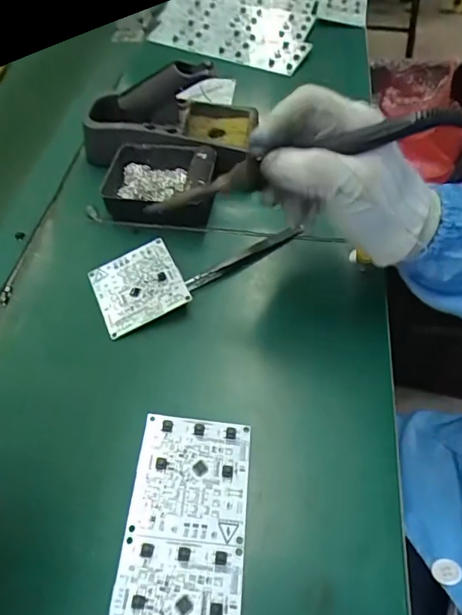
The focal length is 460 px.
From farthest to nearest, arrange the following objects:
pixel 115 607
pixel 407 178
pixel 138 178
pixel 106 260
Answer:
pixel 138 178, pixel 106 260, pixel 407 178, pixel 115 607

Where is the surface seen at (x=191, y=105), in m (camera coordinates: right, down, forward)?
(-0.041, -0.210, 0.482)

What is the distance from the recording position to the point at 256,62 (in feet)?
1.98

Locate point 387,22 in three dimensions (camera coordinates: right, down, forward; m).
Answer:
(0.656, -1.191, 1.939)

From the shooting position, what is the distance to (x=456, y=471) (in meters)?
0.40

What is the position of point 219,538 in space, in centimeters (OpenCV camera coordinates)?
(-0.6, 13.0, 26.1)

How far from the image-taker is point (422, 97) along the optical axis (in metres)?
0.98

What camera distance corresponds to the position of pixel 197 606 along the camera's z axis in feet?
0.79

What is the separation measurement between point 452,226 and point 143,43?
0.52 metres

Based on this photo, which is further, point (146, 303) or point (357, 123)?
point (146, 303)

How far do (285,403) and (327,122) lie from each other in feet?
0.88

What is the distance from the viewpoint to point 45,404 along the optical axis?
33.1cm

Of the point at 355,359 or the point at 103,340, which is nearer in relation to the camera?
the point at 103,340

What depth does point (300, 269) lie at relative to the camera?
385 millimetres

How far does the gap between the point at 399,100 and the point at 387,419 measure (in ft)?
2.67

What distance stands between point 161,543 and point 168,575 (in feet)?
0.05

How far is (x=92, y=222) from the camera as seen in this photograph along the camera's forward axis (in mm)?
422

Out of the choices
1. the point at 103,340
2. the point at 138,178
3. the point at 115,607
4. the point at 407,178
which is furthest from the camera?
the point at 138,178

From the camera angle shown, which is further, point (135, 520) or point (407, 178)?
point (407, 178)

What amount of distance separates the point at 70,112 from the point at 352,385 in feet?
1.42

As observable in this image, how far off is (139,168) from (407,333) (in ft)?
2.67

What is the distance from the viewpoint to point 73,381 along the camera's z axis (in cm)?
33.9

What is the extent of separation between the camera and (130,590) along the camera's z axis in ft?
0.79
